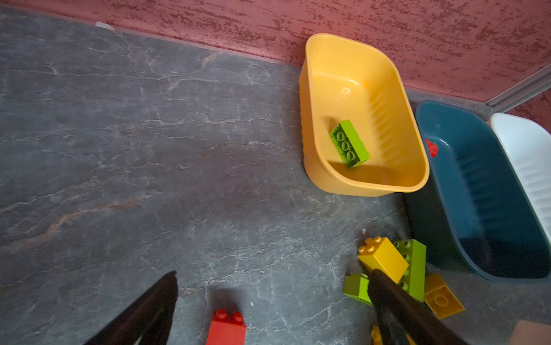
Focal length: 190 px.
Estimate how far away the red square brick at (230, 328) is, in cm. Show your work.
Actual size ≈ 3.2 cm
Endpoints: (210, 326), (246, 331)
Size in the image = √((246 − 210)² + (331 − 326)²) = 36 px
Depth = focal length × actual size / size in the image = 190 × 3.2 / 36 = 16.9 cm
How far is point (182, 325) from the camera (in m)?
0.186
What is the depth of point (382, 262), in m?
0.227
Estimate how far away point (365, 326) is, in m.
0.226
